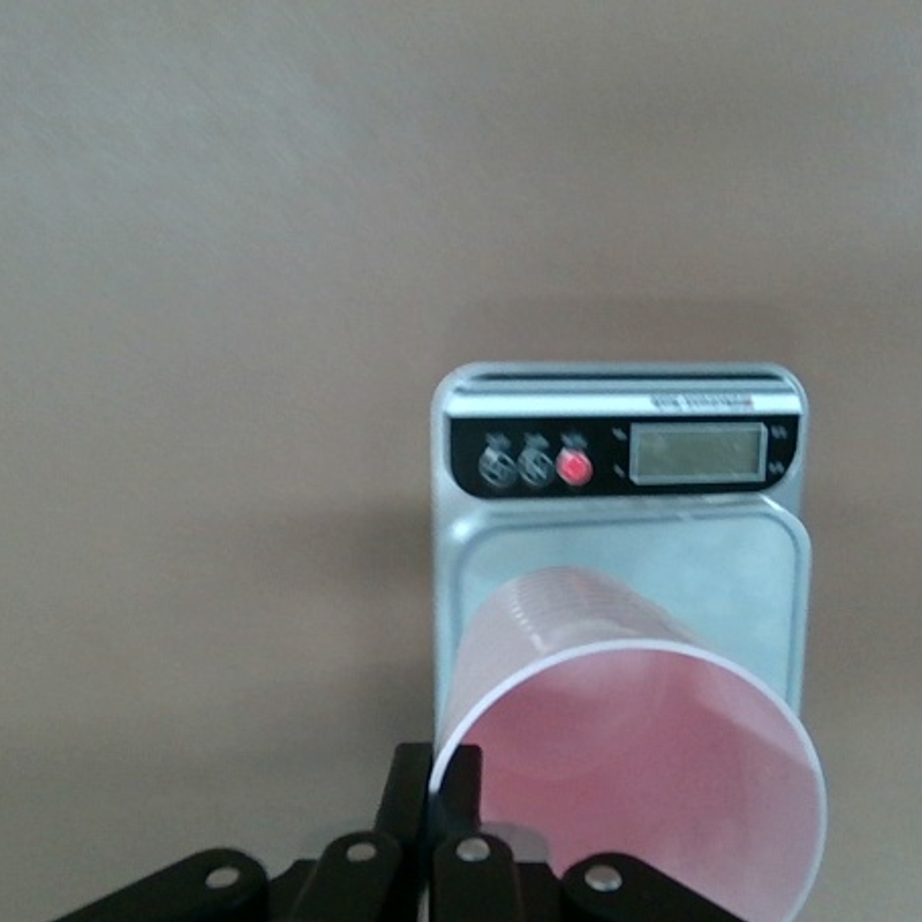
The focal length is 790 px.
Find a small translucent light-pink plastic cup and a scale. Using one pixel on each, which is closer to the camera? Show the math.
Small translucent light-pink plastic cup: pixel (626, 740), depth ≈ 21.0 cm
Scale: pixel (652, 476), depth ≈ 30.4 cm
Comparison: 21.0 < 30.4
Closer to the camera: small translucent light-pink plastic cup
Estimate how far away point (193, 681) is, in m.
0.319
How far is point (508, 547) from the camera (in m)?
0.293
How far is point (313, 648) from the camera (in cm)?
32.3
